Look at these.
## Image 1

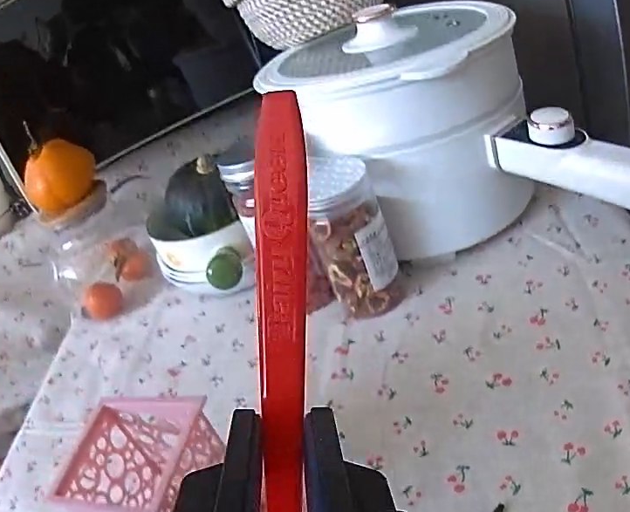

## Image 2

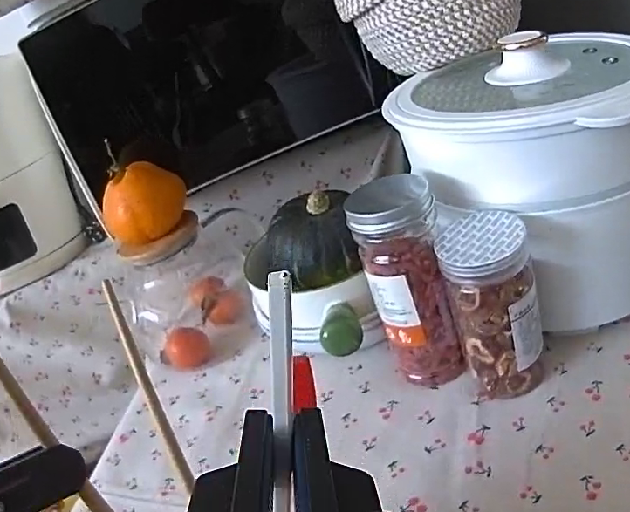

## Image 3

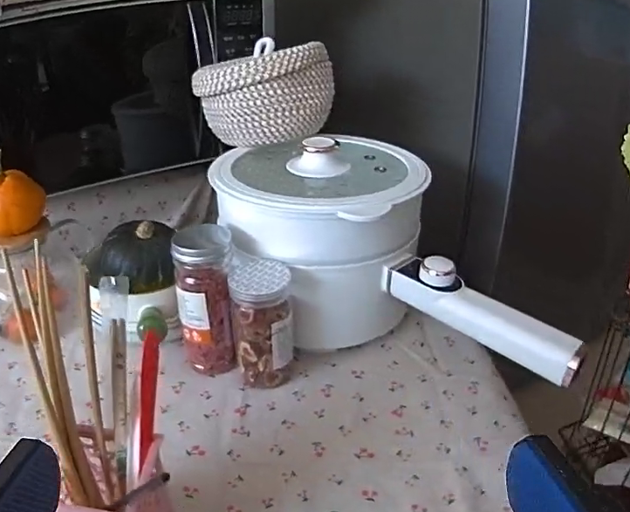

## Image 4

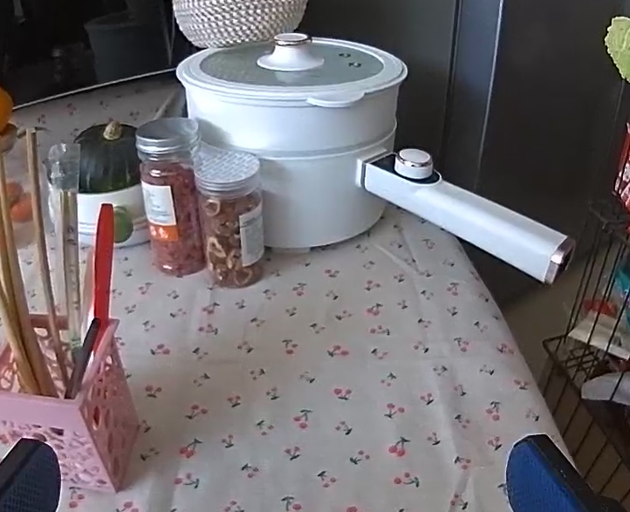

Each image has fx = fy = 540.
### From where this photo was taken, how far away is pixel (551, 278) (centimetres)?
approx. 40.7 centimeters

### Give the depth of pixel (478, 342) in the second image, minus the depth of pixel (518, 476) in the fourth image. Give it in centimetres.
23.0 centimeters

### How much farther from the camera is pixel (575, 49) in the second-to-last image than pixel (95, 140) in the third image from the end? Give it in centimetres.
9.6 centimeters

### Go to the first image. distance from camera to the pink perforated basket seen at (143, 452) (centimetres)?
approx. 30.9 centimeters

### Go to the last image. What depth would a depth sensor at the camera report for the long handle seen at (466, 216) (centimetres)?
approx. 44.5 centimeters

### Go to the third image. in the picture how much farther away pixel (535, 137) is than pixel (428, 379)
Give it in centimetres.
approx. 11.0 centimeters

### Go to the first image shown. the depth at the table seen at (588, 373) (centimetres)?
approx. 31.4 centimeters

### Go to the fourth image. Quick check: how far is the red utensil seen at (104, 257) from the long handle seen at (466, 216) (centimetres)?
approx. 29.1 centimeters

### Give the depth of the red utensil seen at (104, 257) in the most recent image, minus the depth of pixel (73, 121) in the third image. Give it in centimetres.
-32.3 centimeters

